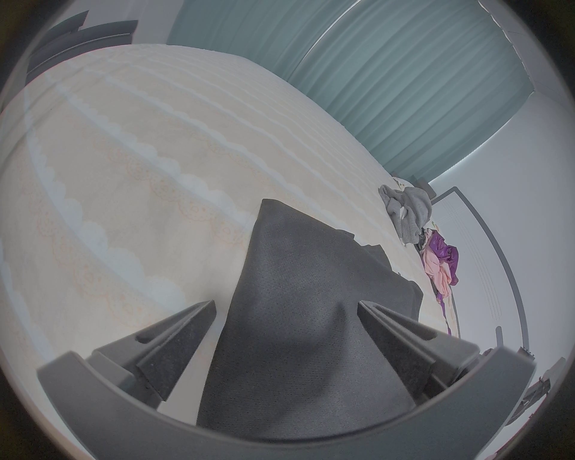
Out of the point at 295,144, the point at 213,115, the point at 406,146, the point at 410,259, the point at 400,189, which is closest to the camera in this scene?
the point at 213,115

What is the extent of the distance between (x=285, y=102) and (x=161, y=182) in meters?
0.47

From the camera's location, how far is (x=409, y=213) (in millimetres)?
359

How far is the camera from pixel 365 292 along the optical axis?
0.14m

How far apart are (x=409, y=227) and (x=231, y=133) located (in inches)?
17.22

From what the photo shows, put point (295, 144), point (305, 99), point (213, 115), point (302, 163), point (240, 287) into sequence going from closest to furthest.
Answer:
point (240, 287) < point (213, 115) < point (302, 163) < point (295, 144) < point (305, 99)

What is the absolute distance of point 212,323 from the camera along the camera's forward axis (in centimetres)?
7.6

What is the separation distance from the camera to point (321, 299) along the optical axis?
0.11 metres

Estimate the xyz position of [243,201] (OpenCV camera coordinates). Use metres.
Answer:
(-0.037, -0.025, 0.130)

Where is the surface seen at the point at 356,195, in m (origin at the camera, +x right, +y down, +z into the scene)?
(0.143, -0.073, 0.301)

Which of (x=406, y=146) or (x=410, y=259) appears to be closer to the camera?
(x=410, y=259)

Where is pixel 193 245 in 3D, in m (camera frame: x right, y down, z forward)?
(-0.060, 0.010, 0.090)

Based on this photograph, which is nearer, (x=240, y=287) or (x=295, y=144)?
(x=240, y=287)

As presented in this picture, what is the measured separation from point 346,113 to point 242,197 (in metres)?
1.49

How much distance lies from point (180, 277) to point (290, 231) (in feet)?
0.28

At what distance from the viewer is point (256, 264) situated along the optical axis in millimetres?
104

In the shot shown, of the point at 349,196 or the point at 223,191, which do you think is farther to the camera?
the point at 349,196

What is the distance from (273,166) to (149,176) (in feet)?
0.43

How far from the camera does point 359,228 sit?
23.4cm

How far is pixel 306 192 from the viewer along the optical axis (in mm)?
194

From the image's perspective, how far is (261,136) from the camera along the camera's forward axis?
20.3 centimetres

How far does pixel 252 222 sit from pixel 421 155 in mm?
1841

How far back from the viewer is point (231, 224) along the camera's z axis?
4.46 inches
